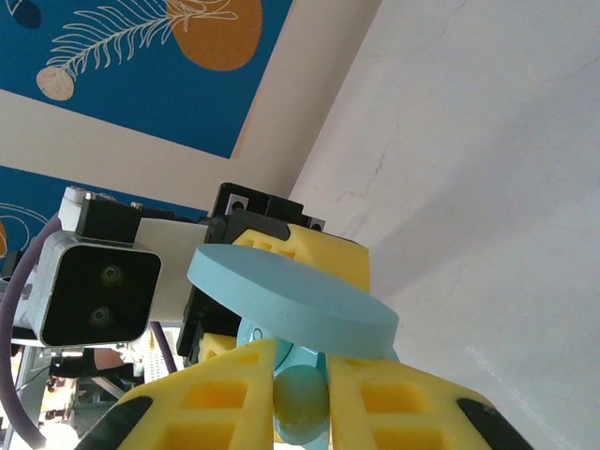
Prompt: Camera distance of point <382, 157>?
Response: 56.0cm.

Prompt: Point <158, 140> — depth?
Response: 66.9cm.

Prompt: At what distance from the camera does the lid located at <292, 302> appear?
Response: 8.1cm.

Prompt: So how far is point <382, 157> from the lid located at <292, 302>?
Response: 51.1cm.

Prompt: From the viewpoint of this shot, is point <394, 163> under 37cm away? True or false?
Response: False.

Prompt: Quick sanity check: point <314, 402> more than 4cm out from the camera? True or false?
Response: True.

